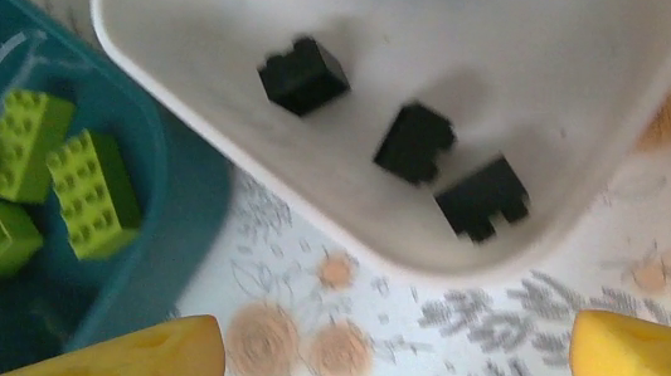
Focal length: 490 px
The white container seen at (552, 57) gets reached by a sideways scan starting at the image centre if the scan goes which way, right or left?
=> Right.
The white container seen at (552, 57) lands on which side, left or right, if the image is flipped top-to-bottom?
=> Right.
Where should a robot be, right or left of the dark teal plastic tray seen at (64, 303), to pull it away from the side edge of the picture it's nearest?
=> Right.
